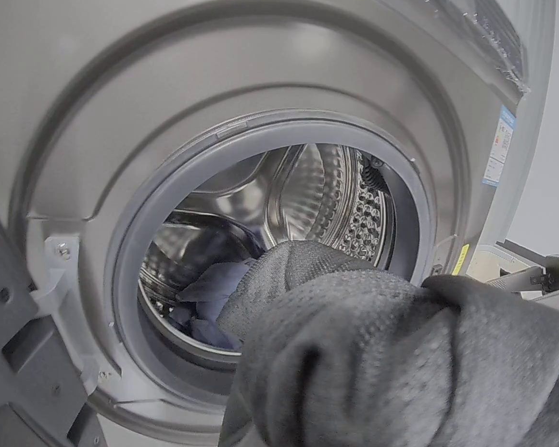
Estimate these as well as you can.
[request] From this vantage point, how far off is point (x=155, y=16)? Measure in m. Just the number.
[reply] 0.106
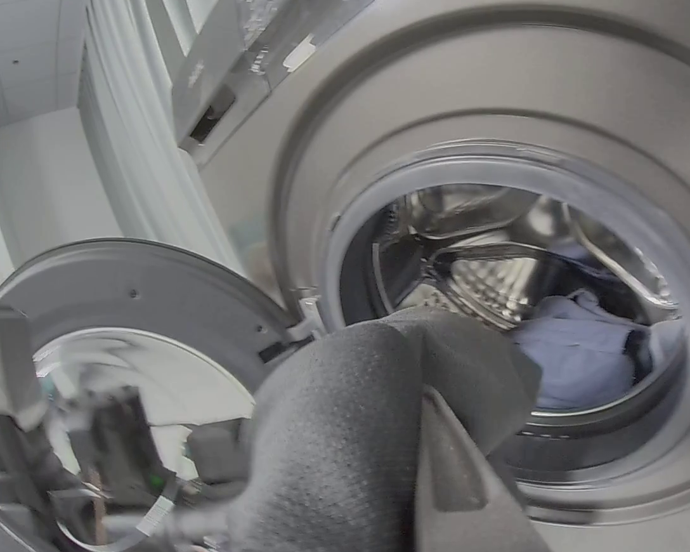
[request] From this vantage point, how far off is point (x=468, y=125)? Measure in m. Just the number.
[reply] 0.159
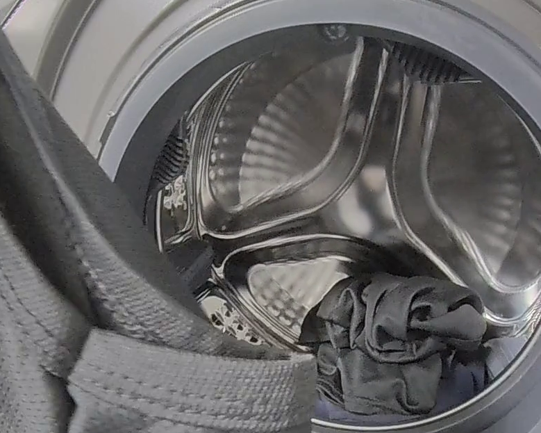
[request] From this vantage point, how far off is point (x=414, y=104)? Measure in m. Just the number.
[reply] 0.409
